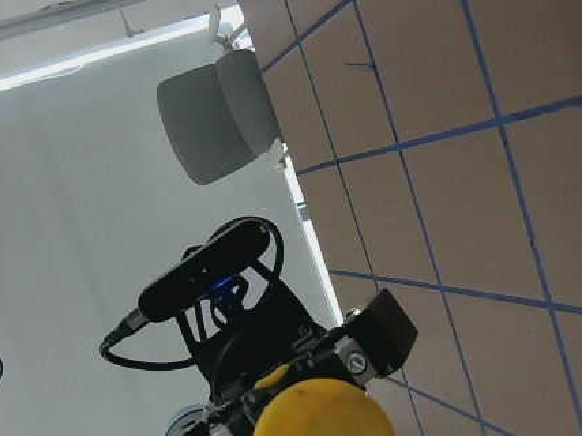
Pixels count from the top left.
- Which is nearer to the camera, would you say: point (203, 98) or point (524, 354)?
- Point (524, 354)
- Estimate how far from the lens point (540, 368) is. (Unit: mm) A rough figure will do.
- 863 mm
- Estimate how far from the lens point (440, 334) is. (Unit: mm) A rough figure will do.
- 1077 mm
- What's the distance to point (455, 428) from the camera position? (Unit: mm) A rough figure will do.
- 1139 mm
